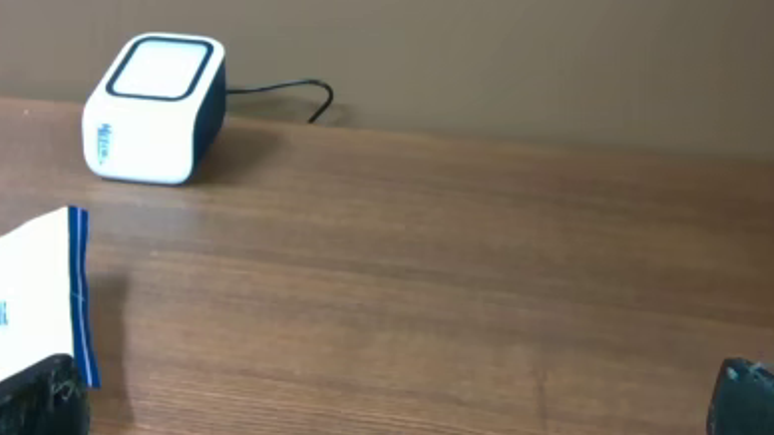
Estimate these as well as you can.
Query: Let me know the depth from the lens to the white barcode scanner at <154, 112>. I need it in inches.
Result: approximately 19.4 inches
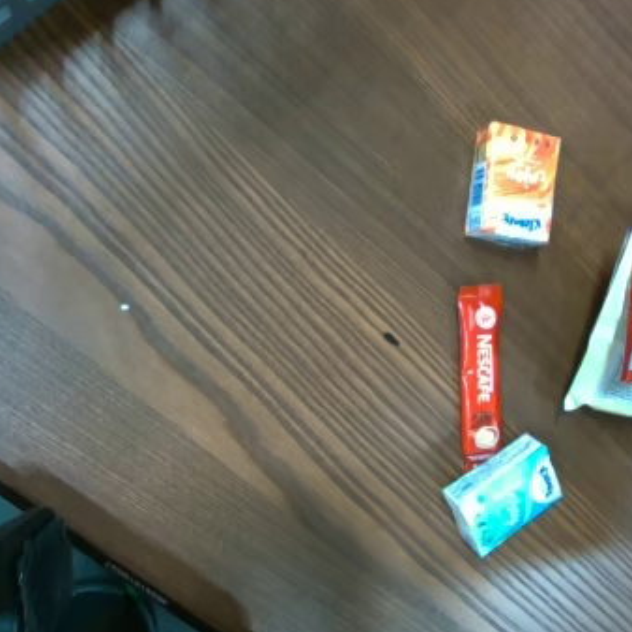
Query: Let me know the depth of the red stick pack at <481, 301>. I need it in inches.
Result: approximately 16.3 inches
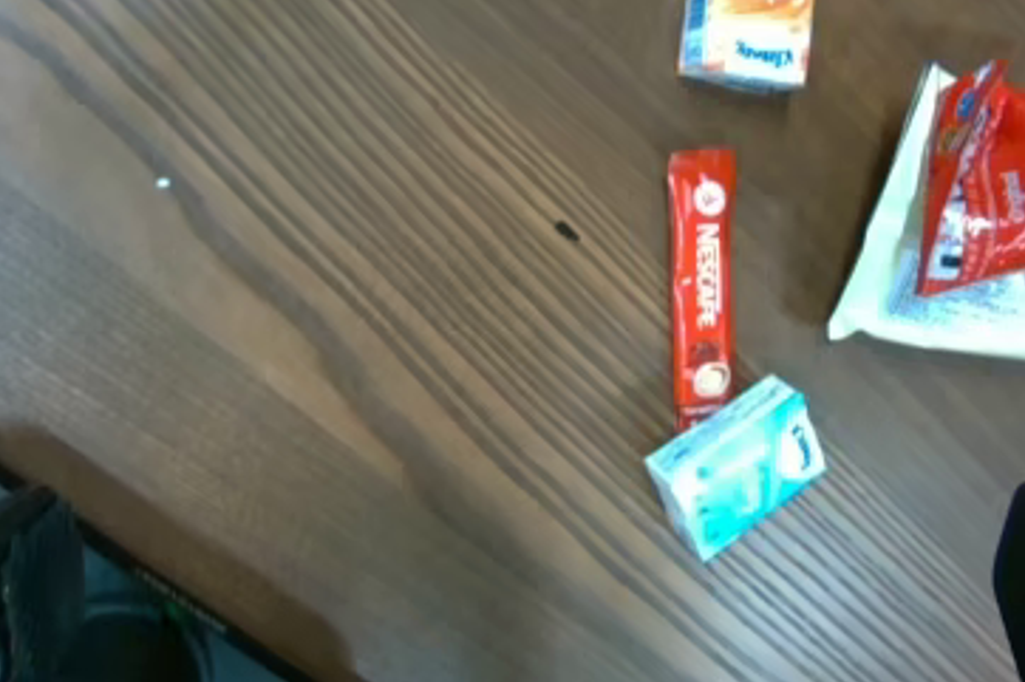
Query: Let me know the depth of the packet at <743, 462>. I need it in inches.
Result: approximately 15.7 inches
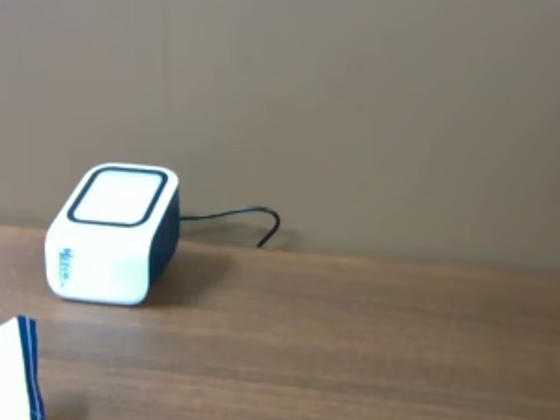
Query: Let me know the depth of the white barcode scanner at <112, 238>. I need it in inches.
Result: approximately 19.4 inches
